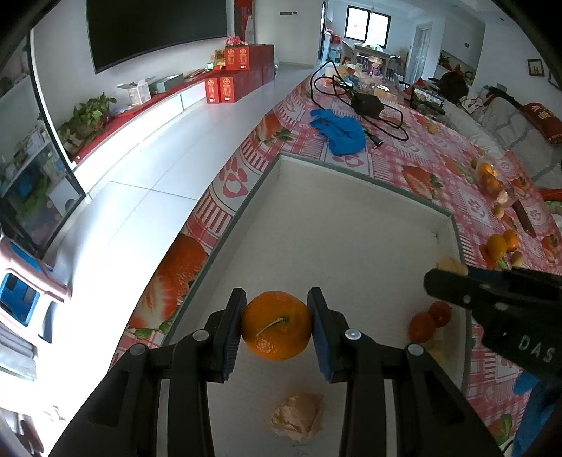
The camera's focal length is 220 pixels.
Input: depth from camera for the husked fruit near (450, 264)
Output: 10.8 cm.
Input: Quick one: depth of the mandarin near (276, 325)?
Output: I'd estimate 8.8 cm.
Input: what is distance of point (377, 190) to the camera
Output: Somewhere near 20.2 cm.
